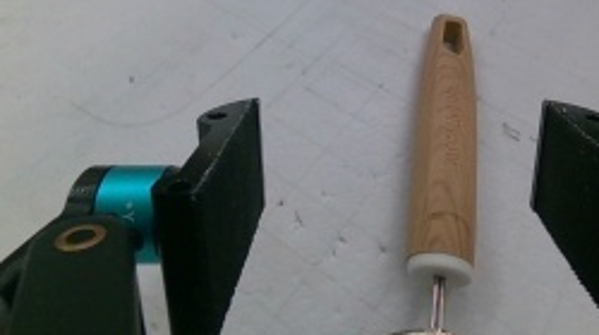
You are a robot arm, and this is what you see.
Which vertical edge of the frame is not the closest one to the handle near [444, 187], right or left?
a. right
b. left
b
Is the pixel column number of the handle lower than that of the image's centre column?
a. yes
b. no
b
